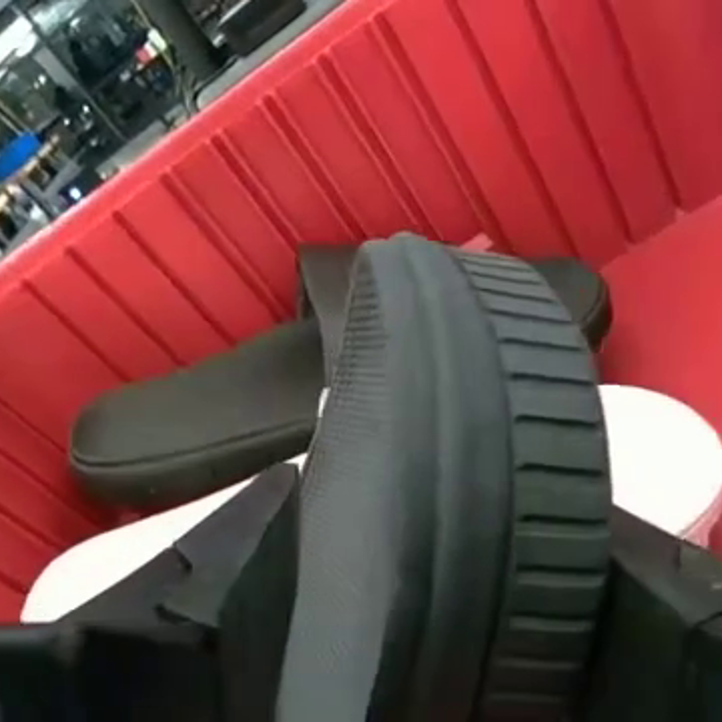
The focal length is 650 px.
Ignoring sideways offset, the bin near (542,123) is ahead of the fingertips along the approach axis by 10.0 inches.
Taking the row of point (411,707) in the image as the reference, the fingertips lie above it.
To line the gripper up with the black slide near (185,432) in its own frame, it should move 3.1 inches to the left and 2.8 inches down.
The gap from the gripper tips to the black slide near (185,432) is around 7.7 inches.
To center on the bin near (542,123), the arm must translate right.
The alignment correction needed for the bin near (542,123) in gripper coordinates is 3.7 inches to the right and 2.4 inches up.
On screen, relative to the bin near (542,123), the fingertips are lower.
